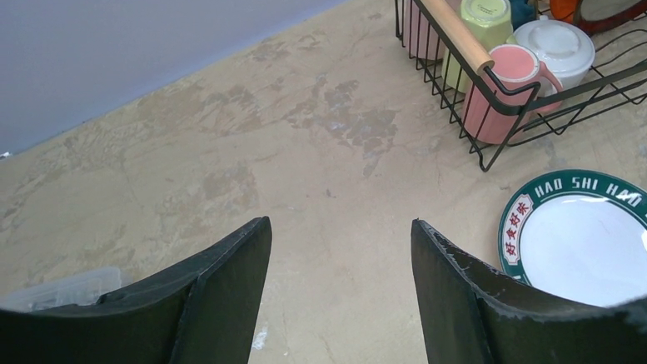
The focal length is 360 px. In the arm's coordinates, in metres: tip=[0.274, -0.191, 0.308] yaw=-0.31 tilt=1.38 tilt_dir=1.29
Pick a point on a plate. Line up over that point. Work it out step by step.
Plate: at (596, 245)
Going straight down, the gripper lands at: (383, 321)
Offset right in the image ≈ 0.245 m
Offset up in the image ≈ 0.075 m
Image right, in the arm's axes = (cos(yaw), sin(yaw)) = (cos(-0.31), sin(-0.31)) = (0.952, -0.305)
Image up, in the arm's axes = (-sin(yaw), cos(yaw)) = (0.305, 0.952)
Move = offset right * image right + offset up * image up = 0.245 * (0.952, -0.305) + 0.075 * (0.305, 0.952) = (0.256, -0.003) m
Goal = tip + move = (0.274, -0.191) + (0.256, -0.003) = (0.530, -0.194) m
Distance to move = sqrt(0.256^2 + (-0.003)^2) = 0.256 m
Lined up already (within 0.02 m)? 0.256 >= 0.02, so no
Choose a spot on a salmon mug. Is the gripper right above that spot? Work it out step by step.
Salmon mug: at (520, 70)
Going straight down, the gripper lands at: (383, 321)
Offset right in the image ≈ 0.165 m
Offset up in the image ≈ 0.233 m
Image right, in the arm's axes = (cos(yaw), sin(yaw)) = (cos(-0.31), sin(-0.31)) = (0.952, -0.305)
Image up, in the arm's axes = (-sin(yaw), cos(yaw)) = (0.305, 0.952)
Move = offset right * image right + offset up * image up = 0.165 * (0.952, -0.305) + 0.233 * (0.305, 0.952) = (0.228, 0.171) m
Goal = tip + move = (0.274, -0.191) + (0.228, 0.171) = (0.502, -0.020) m
Distance to move = sqrt(0.228^2 + 0.171^2) = 0.285 m
Lined up (within 0.02 m)? 0.285 >= 0.02, so no
